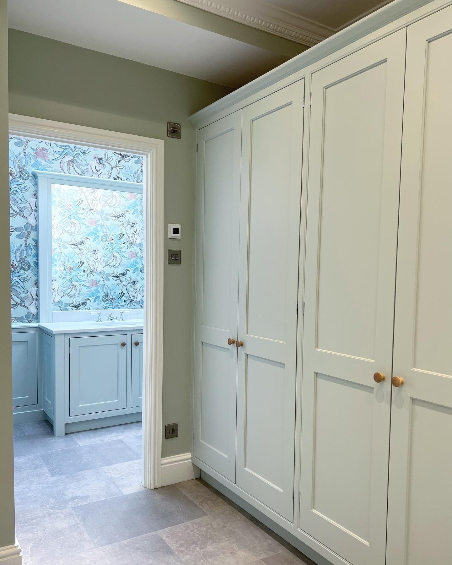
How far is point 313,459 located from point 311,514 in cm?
25

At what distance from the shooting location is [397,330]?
169 cm

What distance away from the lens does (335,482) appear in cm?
196

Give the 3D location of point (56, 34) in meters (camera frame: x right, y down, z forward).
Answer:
(-0.90, -1.31, 2.46)

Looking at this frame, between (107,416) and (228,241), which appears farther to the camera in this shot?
(107,416)

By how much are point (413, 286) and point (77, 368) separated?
301 centimetres

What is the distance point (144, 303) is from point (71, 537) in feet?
4.26

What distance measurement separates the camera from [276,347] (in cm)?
229

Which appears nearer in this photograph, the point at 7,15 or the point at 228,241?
the point at 7,15

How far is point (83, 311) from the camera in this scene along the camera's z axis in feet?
14.6

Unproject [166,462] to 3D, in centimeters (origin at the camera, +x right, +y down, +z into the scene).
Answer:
(-38, 115, 298)

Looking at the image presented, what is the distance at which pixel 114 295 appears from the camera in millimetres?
4645

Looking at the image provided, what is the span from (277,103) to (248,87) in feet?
0.88

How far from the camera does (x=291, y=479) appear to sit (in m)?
2.19

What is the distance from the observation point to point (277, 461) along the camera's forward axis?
2297mm

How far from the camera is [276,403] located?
2309mm

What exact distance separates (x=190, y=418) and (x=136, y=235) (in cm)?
225

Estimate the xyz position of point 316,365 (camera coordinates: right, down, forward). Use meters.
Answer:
(0.40, 0.36, 2.05)

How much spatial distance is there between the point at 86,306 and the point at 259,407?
2.60m

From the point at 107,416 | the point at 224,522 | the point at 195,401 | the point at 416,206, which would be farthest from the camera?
the point at 107,416

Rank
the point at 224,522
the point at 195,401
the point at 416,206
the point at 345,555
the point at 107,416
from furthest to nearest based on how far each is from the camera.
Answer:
the point at 107,416
the point at 195,401
the point at 224,522
the point at 345,555
the point at 416,206

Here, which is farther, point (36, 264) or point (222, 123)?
point (36, 264)

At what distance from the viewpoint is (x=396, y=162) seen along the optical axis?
5.55ft
